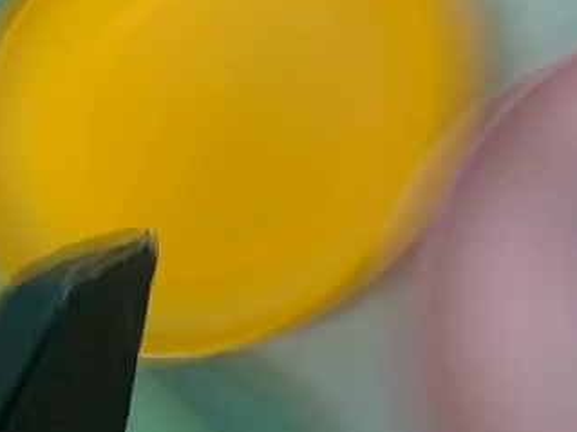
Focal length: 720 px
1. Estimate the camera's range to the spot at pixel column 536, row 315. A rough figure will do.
I'd estimate 22 centimeters.
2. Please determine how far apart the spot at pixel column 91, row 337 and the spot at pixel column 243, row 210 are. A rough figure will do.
~18 centimeters
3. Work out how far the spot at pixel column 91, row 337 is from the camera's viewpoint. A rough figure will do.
That's 8 centimeters.
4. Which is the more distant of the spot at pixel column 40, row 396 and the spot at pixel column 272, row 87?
The spot at pixel column 272, row 87, it's more distant.
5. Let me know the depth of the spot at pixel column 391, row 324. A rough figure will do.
Somewhere near 23 centimeters.
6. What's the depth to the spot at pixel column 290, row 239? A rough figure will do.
Somewhere near 25 centimeters.
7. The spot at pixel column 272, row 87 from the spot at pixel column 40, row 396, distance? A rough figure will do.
roughly 22 centimeters
